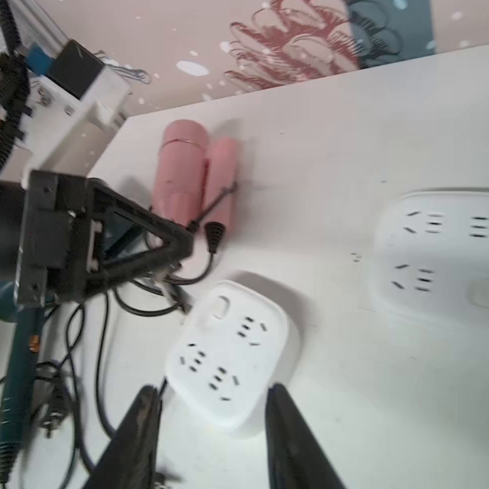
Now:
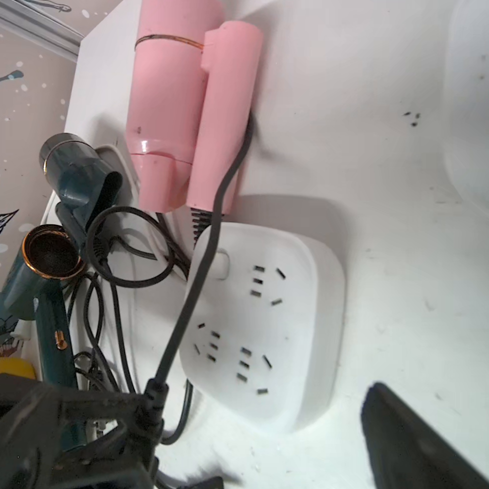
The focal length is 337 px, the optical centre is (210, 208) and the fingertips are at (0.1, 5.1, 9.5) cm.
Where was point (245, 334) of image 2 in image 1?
[225, 359]
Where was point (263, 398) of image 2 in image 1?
[225, 403]
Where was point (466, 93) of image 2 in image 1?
[382, 251]
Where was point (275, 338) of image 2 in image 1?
[246, 366]
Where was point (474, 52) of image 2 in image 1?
[389, 232]
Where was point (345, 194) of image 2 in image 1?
[306, 288]
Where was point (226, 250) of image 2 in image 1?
[229, 300]
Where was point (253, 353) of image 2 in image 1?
[227, 372]
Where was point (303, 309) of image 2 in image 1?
[272, 352]
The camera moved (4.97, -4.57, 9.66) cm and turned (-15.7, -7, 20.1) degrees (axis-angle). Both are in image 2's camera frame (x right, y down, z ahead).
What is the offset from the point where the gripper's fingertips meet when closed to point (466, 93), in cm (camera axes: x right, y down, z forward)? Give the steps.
Match in image 1: (382, 251)
Lens distortion: small
Corrected for the turn = (382, 251) rotated by (15.7, 7, -20.1) degrees = (431, 83)
Shift in x = 431 - 466 = -35 px
Pixels from centre = 431 - 210 = 221 px
Depth = (focal length * move right - pixels from centre * move ahead) / shift = (337 * 4.97 - 221 * 9.66) / (-35) = (1674.89 - 2134.86) / (-35) = -459.97 / (-35) = 13.1 cm
Right of the camera ≈ 10.0 cm
Down from the camera ≈ -4.2 cm
From the fingertips = (right, down, depth) - fingertips = (10.0, -4.2, 13.1) - (0.1, 5.1, 9.5) = (9.9, -9.3, 3.6) cm
Would the fingertips close on that exact spot? no
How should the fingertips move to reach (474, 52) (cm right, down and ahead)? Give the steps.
Match in image 1: (389, 232)
Lens distortion: small
Corrected for the turn = (389, 232) rotated by (15.7, 7, -20.1) degrees = (435, 59)
Shift in x = 435 - 474 = -39 px
Pixels from centre = 435 - 210 = 225 px
Depth = (focal length * move right - pixels from centre * move ahead) / shift = (337 * 4.97 - 225 * 9.66) / (-39) = (1674.89 - 2173.5) / (-39) = -498.61 / (-39) = 12.8 cm
Right of the camera ≈ 10.0 cm
Down from the camera ≈ -5.6 cm
From the fingertips = (right, down, depth) - fingertips = (10.0, -5.6, 12.8) - (0.1, 5.1, 9.5) = (9.9, -10.7, 3.3) cm
Would the fingertips close on that exact spot? no
